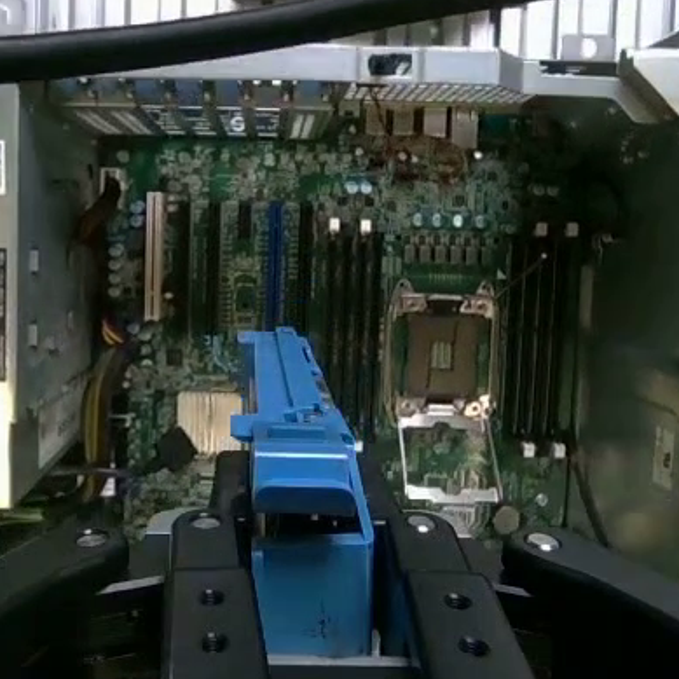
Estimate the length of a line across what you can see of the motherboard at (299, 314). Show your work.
Actual size ≈ 31.5 cm
Endpoints: (107, 310), (569, 322)
Size in the image = √((569 - 107)² + (322 - 310)²) = 462 px
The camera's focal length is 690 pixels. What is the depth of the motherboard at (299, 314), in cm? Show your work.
Distance from the camera = focal length · actual size / size in the image = 690 · 31.5 / 462 = 47.0 cm
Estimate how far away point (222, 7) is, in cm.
47.7
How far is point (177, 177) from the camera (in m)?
0.471
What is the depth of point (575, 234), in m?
0.450
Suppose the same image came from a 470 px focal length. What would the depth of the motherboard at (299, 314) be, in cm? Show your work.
Distance from the camera = focal length · actual size / size in the image = 470 · 31.5 / 462 = 32.0 cm
